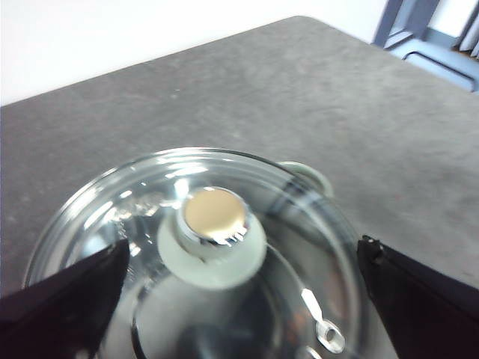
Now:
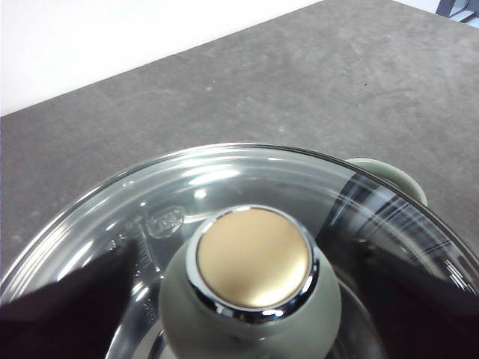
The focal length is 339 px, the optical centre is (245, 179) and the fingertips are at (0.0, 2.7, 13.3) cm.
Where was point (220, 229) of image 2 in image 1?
[197, 199]
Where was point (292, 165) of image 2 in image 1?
[241, 165]
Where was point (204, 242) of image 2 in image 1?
[188, 205]
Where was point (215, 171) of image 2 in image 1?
[186, 167]
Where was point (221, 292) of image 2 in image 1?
[197, 231]
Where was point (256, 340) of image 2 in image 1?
[213, 261]
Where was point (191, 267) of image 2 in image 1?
[180, 218]
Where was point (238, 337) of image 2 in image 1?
[204, 258]
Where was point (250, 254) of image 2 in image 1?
[213, 212]
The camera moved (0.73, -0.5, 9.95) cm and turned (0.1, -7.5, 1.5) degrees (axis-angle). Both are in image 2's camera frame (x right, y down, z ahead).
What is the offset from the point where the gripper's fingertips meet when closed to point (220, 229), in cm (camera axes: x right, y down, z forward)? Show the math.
Match in image 1: (197, 199)
Lens distortion: small
Corrected for the turn = (197, 199) rotated by (-0.1, 7.5, -1.5) degrees = (242, 200)
Parallax in y = 200 − 229 = -29 px
Pixels from centre = 200 − 179 = 21 px
Depth = (focal length × move down − pixels from centre × move ahead) ÷ parallax = (339 × (-0.5) − 21 × 9.95) ÷ (-29) = (-169.5 − 208.95) ÷ (-29) = -378.45 ÷ (-29) = 13.0 cm
Right of the camera = (x − centre x) × depth ÷ focal length = (220 − 245) × 13.0 ÷ 339 = -1.0 cm
Down from the camera = (y − centre y) × depth ÷ focal length = (229 − 179) × 13.0 ÷ 339 = 1.9 cm
Offset = (right, down, depth) − fingertips = (-1.0, 1.9, 13.0) − (0.0, 2.7, 13.3) = (-1.0, -0.8, -0.3) cm
Between the fingers? yes
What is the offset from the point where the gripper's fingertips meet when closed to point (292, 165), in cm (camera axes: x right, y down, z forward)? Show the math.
Match in image 1: (241, 165)
Lens distortion: small
Corrected for the turn = (241, 165) rotated by (-0.1, 7.5, -1.5) degrees = (285, 165)
Parallax in x = 285 − 292 = -7 px, too small to triangulate
Estimated depth ≈ 23.9 cm
Right of the camera = (x − centre x) × depth ÷ focal length = (292 − 245) × 23.9 ÷ 339 = 3.3 cm
Down from the camera = (y − centre y) × depth ÷ focal length = (165 − 179) × 23.9 ÷ 339 = -1.0 cm
Offset = (right, down, depth) − fingertips = (3.3, -1.0, 23.9) − (0.0, 2.7, 13.3) = (3.3, -3.7, 10.6) cm
Between the fingers? no
